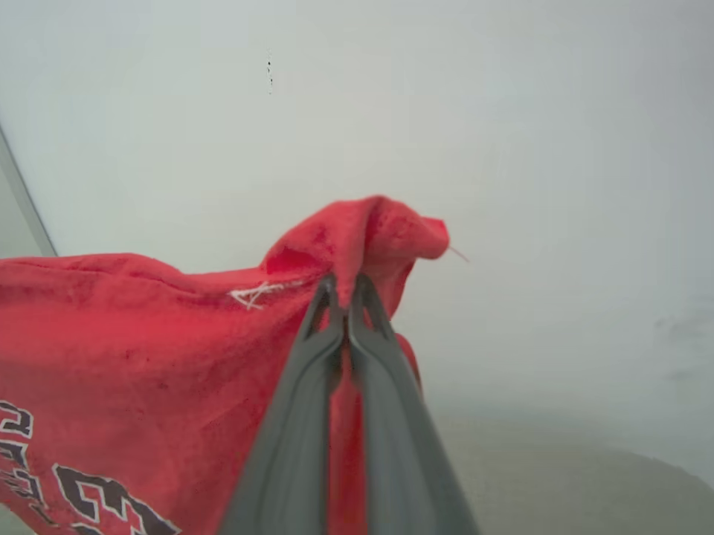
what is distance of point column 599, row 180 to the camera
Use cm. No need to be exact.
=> 50 centimetres.
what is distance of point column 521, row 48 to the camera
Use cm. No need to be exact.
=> 47 centimetres.
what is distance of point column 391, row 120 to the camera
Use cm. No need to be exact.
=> 55 centimetres.
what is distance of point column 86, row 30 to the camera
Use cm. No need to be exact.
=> 64 centimetres.
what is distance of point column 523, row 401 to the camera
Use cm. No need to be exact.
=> 69 centimetres.
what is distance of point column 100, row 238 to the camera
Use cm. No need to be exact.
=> 87 centimetres.
